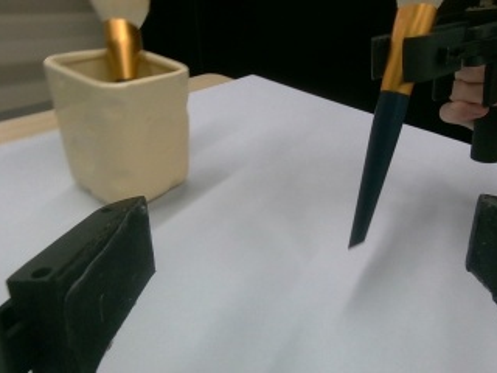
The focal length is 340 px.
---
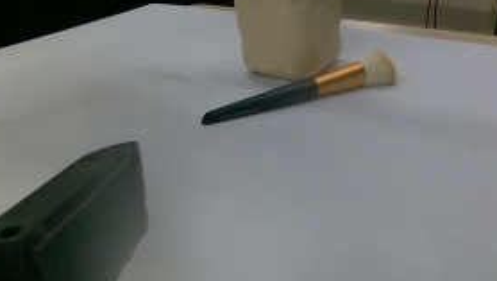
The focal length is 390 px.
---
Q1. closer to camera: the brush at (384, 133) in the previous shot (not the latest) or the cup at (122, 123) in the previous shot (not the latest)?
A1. The brush

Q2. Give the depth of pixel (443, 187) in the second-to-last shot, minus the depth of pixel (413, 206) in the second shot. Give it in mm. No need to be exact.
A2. 168mm

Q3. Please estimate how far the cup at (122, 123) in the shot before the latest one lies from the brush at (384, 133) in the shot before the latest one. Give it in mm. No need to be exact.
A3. 174mm

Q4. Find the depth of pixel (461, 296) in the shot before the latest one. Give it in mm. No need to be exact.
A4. 241mm

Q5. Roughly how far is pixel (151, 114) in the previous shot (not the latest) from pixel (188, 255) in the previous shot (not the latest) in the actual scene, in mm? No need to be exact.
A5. 108mm

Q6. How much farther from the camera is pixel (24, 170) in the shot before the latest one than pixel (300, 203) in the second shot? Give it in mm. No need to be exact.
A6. 105mm

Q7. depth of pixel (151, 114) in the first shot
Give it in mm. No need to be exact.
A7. 255mm

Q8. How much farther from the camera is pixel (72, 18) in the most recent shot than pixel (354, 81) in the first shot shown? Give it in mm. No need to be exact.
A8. 218mm

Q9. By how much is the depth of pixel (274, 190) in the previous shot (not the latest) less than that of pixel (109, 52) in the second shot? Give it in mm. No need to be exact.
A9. 166mm

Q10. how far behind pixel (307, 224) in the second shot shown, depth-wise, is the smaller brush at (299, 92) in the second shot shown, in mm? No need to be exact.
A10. 113mm

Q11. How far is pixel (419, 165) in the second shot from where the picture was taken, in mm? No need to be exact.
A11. 232mm

